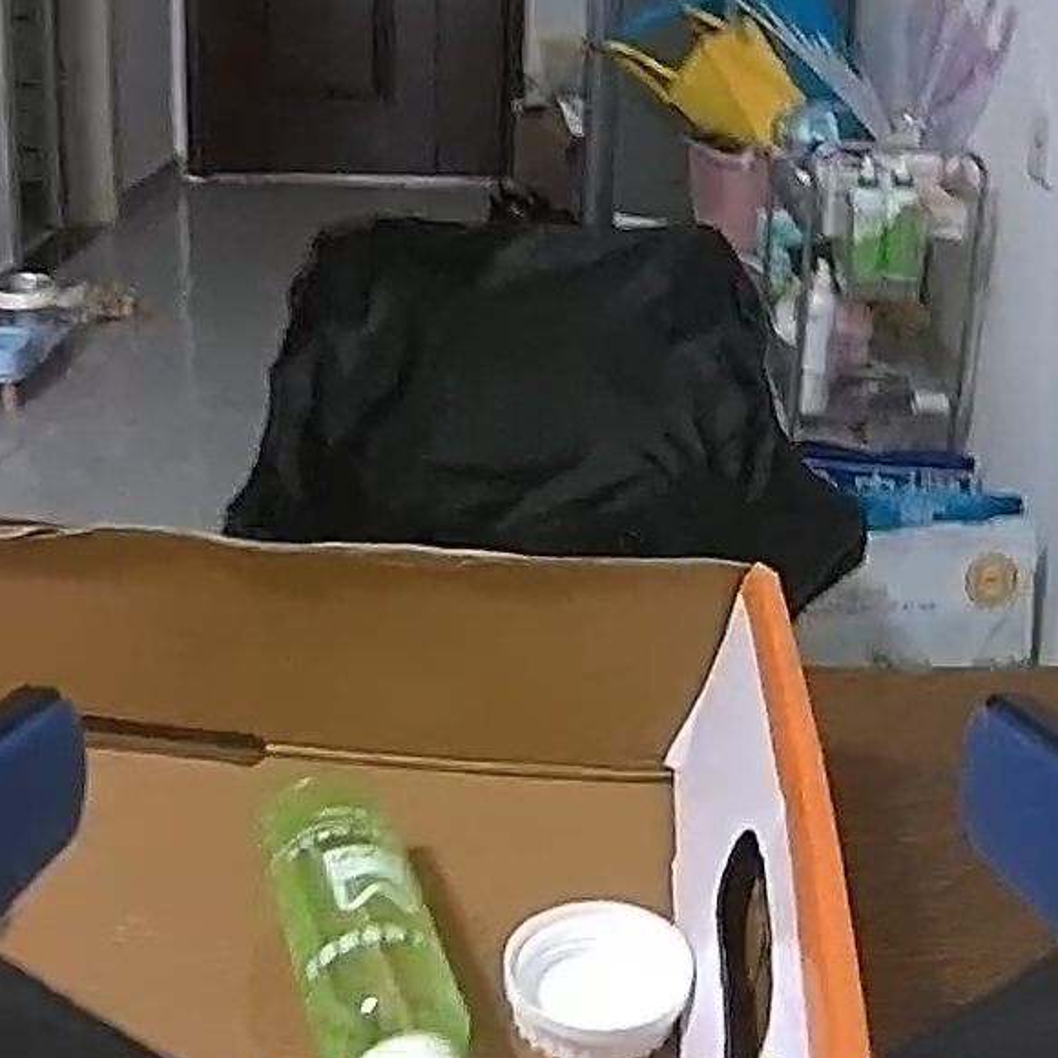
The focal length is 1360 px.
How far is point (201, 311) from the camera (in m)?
3.172
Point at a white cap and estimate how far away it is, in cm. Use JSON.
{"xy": [599, 980], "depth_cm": 27.2}
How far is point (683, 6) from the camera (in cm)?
248.1
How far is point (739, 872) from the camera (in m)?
0.280
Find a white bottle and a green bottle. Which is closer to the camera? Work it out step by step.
White bottle: at (821, 296), depth ~ 181.6 cm
Green bottle: at (376, 987), depth ~ 25.2 cm
Depths: 25.2 < 181.6
Closer: green bottle
